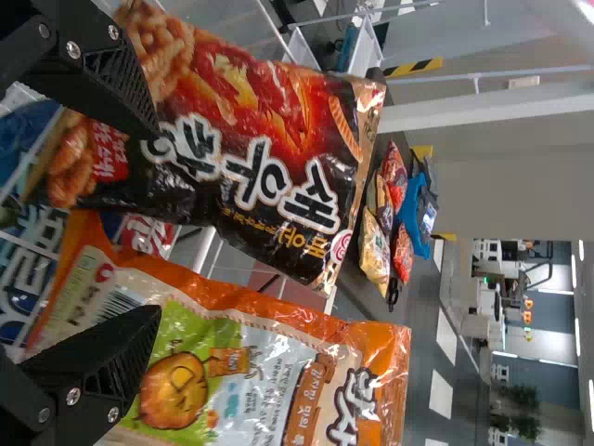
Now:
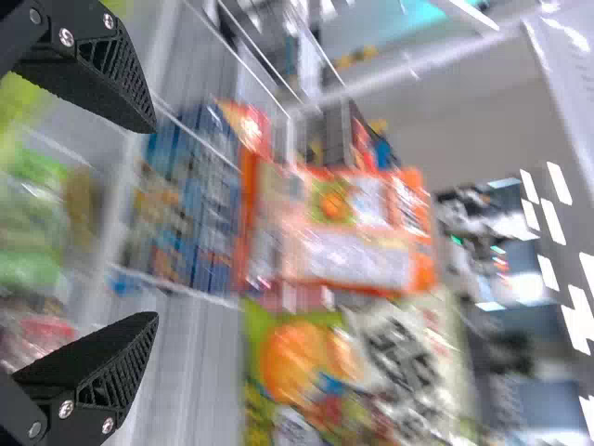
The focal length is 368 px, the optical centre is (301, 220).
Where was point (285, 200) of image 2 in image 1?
hidden
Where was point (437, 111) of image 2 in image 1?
[495, 147]
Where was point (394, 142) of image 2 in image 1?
[435, 172]
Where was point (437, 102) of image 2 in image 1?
[497, 137]
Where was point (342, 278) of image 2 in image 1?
out of view
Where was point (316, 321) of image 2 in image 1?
out of view
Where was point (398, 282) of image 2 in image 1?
out of view
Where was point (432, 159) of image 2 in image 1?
[476, 199]
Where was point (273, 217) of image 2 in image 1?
hidden
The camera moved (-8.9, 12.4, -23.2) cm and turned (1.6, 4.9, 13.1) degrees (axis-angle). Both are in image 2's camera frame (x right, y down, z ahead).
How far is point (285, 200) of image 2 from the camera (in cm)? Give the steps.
In image 1: hidden, so can't triangulate
Depth ≈ 39.9 cm
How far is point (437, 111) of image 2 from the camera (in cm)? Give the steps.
In image 1: (495, 147)
Lens distortion: small
Without the rotation = (495, 147) rotated by (-1.6, -4.9, -13.1) degrees = (436, 123)
Disparity in y = 123 - 111 = 12 px
Pixels from centre = 123 - 220 = -97 px
Depth = (focal length * move down - pixels from centre * move ahead) / disparity = (368 * 12.4 - (-97) * (-23.2)) / 12 = (4563.2 - 2250.4) / 12 = 2312.8 / 12 = 192.7 cm
